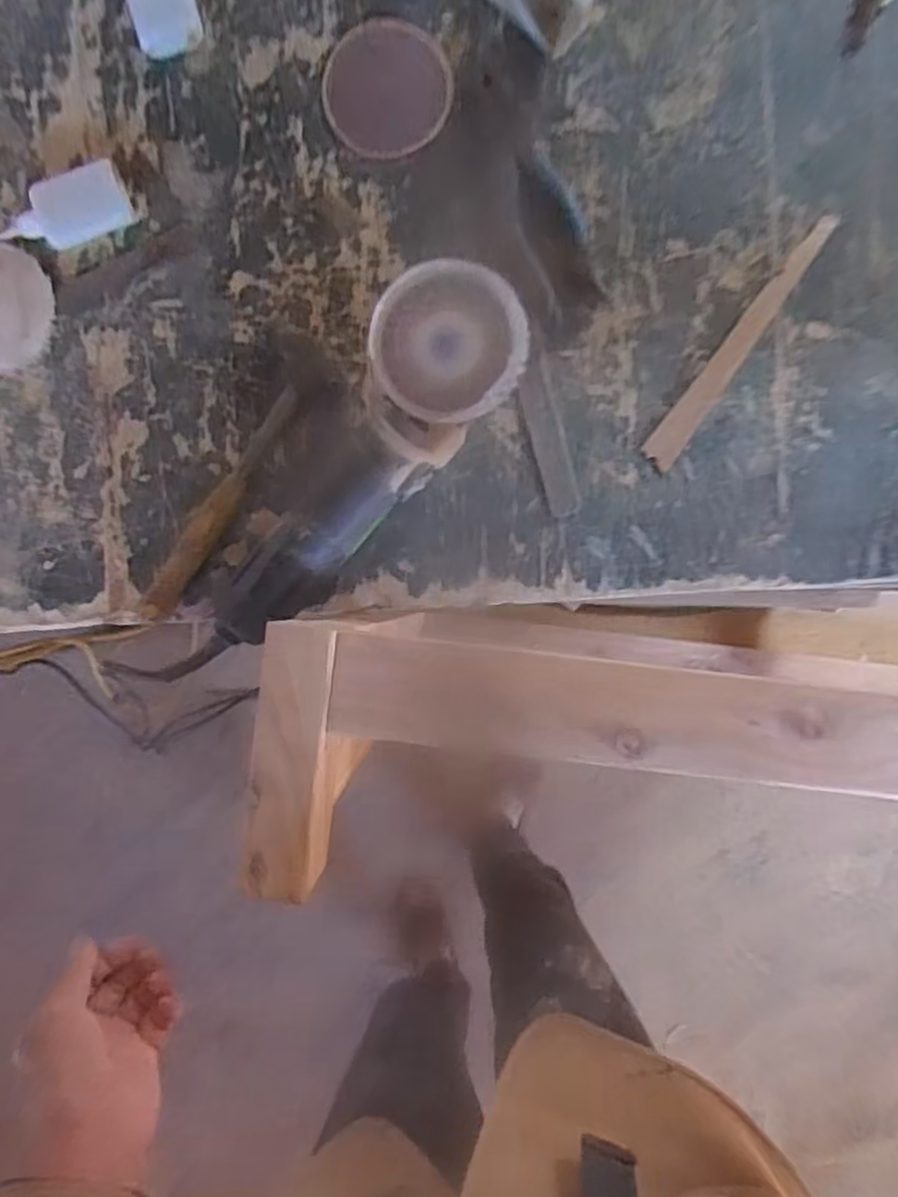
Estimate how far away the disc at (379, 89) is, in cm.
51.6
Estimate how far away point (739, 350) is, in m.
0.52
